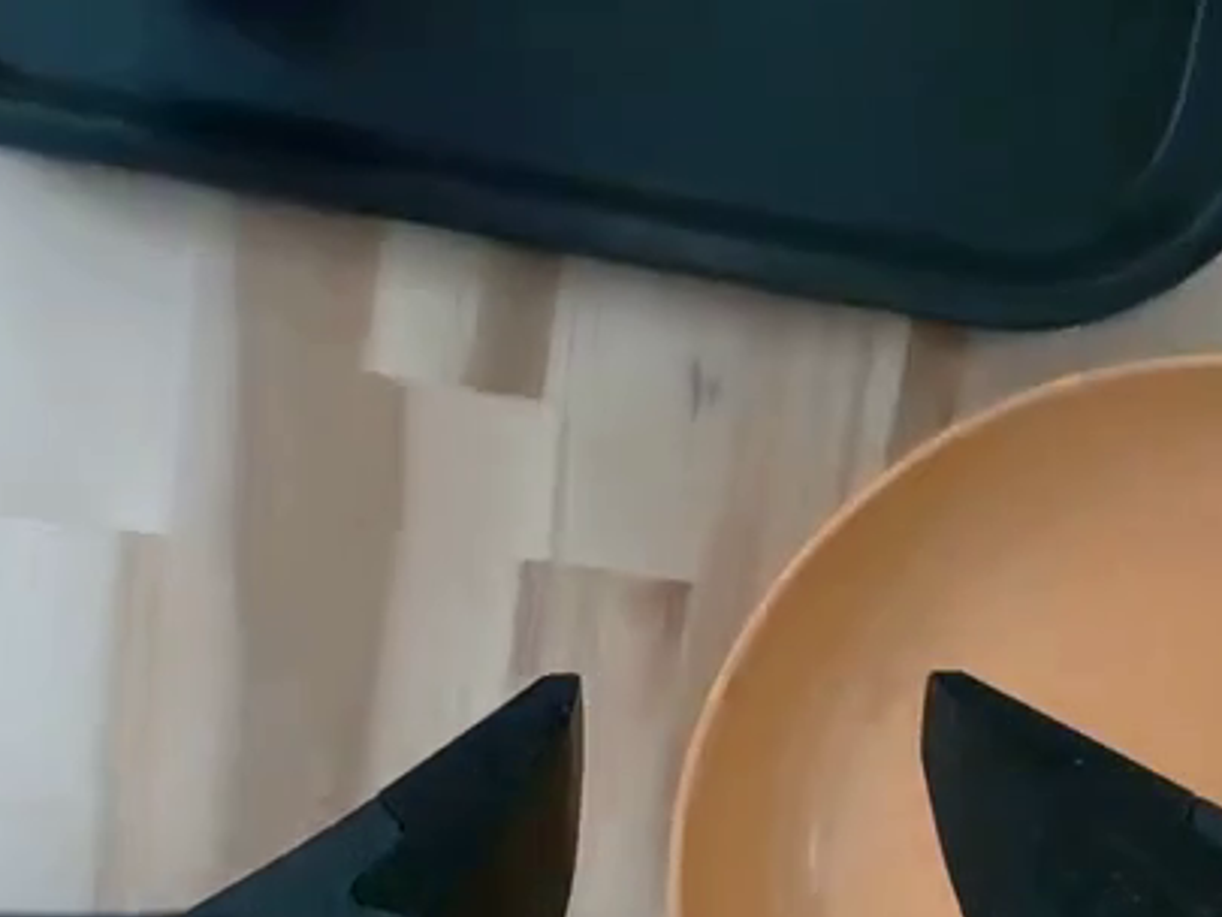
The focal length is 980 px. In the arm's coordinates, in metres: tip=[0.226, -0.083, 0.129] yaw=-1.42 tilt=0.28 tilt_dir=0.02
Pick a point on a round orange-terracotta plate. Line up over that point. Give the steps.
Round orange-terracotta plate: pixel (1217, 547)
Where the gripper would land: (698, 584)
Offset right in the image ≈ 0.138 m
Offset up in the image ≈ 0.008 m
Image right, in the arm's axes = (cos(yaw), sin(yaw)) = (cos(-1.42), sin(-1.42)) = (0.150, -0.989)
Image up, in the arm's axes = (-sin(yaw), cos(yaw)) = (0.989, 0.150)
Move = offset right * image right + offset up * image up = 0.138 * (0.150, -0.989) + 0.008 * (0.989, 0.150) = (0.029, -0.135) m
New position = tip + move = (0.226, -0.083) + (0.029, -0.135) = (0.255, -0.218) m
Distance to move = sqrt(0.029^2 + (-0.135)^2) = 0.138 m
Lined up before moving (within 0.02 m)? 0.138 >= 0.02, so no
